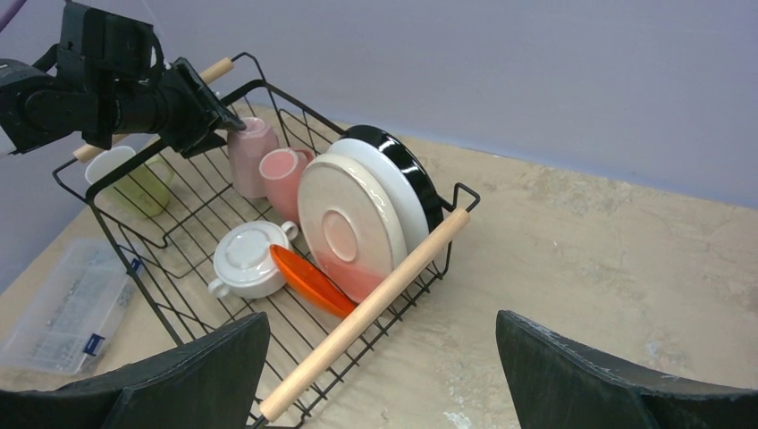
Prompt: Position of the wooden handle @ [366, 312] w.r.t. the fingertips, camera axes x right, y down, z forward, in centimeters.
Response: (-1.4, 4.5, 19.3)

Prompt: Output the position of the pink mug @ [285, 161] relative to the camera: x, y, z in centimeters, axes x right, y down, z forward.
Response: (-14.2, -8.2, 55.0)

